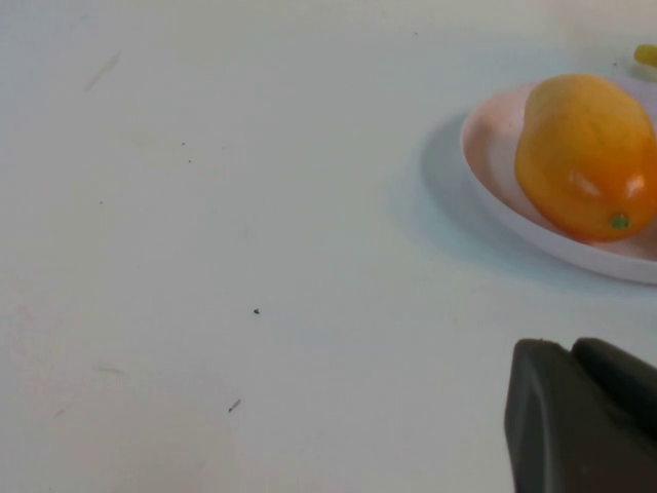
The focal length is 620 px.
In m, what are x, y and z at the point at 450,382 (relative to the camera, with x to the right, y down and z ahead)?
(0.053, 0.054, 0.260)

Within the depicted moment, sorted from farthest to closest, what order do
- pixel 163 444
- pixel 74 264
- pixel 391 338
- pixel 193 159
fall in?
pixel 193 159 → pixel 74 264 → pixel 391 338 → pixel 163 444

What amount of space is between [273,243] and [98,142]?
15.7 cm

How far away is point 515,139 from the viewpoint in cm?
39.0

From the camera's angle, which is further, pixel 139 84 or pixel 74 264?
pixel 139 84

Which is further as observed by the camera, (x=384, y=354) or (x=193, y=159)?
(x=193, y=159)

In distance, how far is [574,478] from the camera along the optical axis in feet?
0.218

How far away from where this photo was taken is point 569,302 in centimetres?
29.1

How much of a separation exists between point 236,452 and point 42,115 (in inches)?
11.86

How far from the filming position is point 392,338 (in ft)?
0.914

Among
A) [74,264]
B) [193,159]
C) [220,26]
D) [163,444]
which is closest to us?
[163,444]

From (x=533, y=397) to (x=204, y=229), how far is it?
0.865 feet

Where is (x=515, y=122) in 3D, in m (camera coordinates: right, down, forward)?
(0.123, -0.085, 0.400)

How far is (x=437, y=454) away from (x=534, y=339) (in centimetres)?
7.4

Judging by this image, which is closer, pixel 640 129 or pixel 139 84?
pixel 640 129

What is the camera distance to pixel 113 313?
0.295 m

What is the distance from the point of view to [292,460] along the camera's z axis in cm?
23.7

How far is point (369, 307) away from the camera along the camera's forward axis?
0.292m

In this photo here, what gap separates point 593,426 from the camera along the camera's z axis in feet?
0.261

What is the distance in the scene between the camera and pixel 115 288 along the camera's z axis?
0.308 metres

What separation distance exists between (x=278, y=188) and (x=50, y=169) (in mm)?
143

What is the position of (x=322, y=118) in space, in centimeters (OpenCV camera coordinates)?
(-0.1, -9.2, 41.9)

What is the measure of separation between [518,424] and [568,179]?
20.7cm
